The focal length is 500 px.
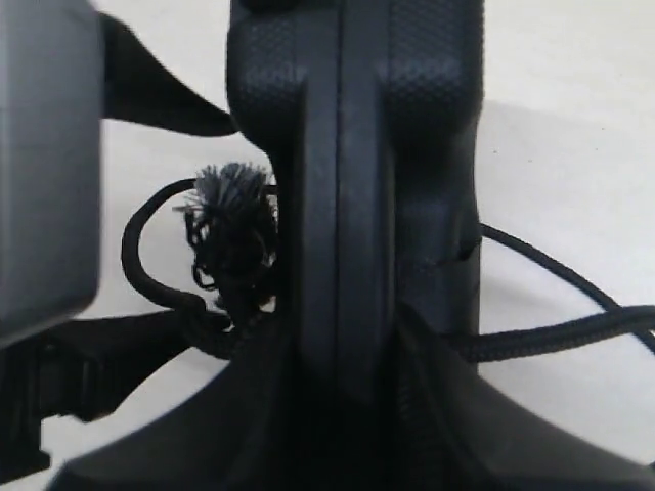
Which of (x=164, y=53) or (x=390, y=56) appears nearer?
(x=390, y=56)

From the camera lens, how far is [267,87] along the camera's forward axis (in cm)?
10.7

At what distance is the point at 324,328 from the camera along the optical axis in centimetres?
10.0

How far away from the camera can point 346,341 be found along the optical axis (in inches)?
3.93

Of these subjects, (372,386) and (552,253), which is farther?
(552,253)

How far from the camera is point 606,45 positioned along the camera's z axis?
299 mm

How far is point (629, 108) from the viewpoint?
0.29 m

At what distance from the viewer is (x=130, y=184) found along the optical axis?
0.37m

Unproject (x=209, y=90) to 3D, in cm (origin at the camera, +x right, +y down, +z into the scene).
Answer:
(-8.3, -9.4, 35.9)

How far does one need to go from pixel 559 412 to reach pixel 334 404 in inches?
9.10

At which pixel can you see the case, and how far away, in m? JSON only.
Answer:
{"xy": [358, 153], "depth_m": 0.102}

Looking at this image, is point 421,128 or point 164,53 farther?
point 164,53

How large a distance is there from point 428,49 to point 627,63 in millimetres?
252

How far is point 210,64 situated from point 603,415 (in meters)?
0.33

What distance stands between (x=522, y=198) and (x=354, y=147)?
22.7 cm

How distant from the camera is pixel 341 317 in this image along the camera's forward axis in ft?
0.33

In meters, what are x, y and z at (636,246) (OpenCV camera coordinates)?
(0.170, 0.012, 0.279)

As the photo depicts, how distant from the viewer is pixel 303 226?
102 millimetres
